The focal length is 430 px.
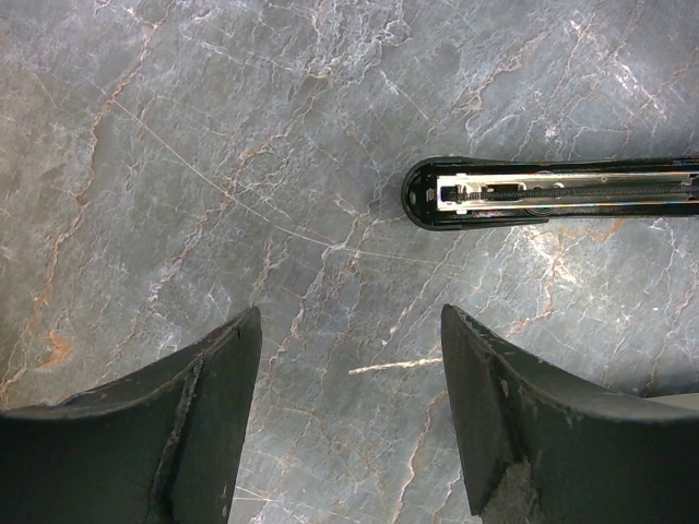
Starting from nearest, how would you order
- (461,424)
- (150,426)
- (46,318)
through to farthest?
(150,426) → (461,424) → (46,318)

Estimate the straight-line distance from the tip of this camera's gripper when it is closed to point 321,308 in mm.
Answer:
46

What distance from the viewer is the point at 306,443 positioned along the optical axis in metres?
0.200

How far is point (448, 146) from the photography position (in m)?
0.186

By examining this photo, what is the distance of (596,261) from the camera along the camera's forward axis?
0.633 ft

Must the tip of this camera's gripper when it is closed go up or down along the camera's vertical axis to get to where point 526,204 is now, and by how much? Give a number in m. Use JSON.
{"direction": "up", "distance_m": 0.042}

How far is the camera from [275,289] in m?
0.191

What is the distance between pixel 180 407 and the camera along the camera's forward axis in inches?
3.17

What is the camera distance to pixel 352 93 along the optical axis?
18.2 cm

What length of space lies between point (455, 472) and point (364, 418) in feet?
0.171

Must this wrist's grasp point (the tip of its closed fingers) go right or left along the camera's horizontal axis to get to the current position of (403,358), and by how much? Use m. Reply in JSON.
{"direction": "right", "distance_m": 0.024}

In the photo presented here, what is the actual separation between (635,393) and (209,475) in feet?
0.643

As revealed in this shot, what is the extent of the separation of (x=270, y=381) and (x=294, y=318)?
3.2 centimetres

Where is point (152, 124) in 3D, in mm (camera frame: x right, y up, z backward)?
(-87, 59, -182)

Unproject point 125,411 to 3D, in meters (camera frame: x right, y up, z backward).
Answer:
(-0.035, -0.022, -0.064)

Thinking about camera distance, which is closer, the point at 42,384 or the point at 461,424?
the point at 461,424

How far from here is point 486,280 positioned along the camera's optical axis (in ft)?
0.633

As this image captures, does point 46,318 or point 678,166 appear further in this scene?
point 46,318

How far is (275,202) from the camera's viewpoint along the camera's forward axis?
187 mm

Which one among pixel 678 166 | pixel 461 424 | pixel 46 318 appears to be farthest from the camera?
pixel 46 318

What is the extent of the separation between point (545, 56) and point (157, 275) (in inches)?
7.64

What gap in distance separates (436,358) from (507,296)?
0.141 feet

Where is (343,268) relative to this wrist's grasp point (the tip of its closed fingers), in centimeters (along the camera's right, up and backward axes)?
(-0.3, 1.7, -4.2)

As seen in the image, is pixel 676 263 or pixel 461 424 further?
pixel 676 263

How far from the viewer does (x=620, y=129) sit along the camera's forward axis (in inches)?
7.34

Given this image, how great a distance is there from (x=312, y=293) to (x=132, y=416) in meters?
0.129

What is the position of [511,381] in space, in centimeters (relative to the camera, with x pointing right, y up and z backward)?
(3.1, -2.3, -8.4)
